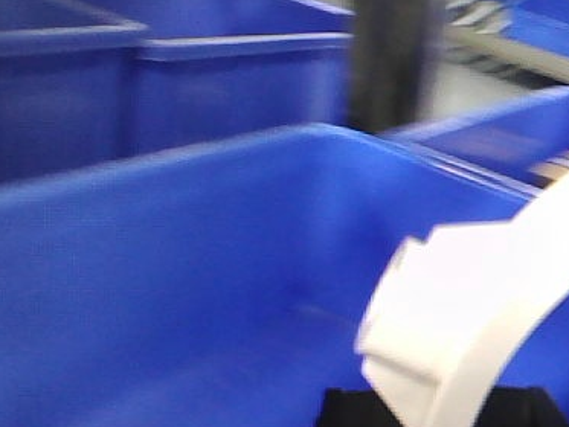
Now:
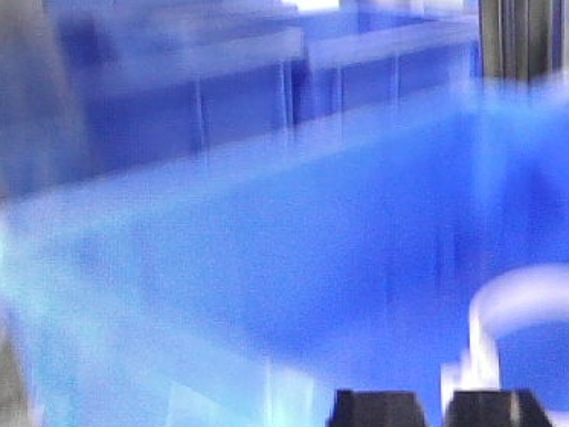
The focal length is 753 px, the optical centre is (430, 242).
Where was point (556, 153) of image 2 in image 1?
[402, 203]
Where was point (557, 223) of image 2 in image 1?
hidden
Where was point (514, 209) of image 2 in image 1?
[352, 251]
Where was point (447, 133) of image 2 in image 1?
[290, 163]
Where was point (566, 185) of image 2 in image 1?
hidden
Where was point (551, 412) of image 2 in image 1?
out of view
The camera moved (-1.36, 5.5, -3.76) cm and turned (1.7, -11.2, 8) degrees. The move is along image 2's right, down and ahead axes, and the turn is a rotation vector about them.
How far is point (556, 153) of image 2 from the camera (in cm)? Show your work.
In image 1: (402, 203)
Lens distortion: small
Without the rotation = (402, 203) rotated by (-1.7, 11.2, -8) degrees = (546, 219)
Shift in y = 219 - 153 = 66 px
Pixels from centre = 219 - 242 = -23 px
Depth = (focal length * move down - pixels from centre * move ahead) / shift = (753 * 5.5 - (-23) * (-3.76)) / 66 = (4141.5 - 86.48) / 66 = 4055.02 / 66 = 61.4 cm
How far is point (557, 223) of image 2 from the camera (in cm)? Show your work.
In image 1: hidden, so can't triangulate
Depth ≈ 62.7 cm
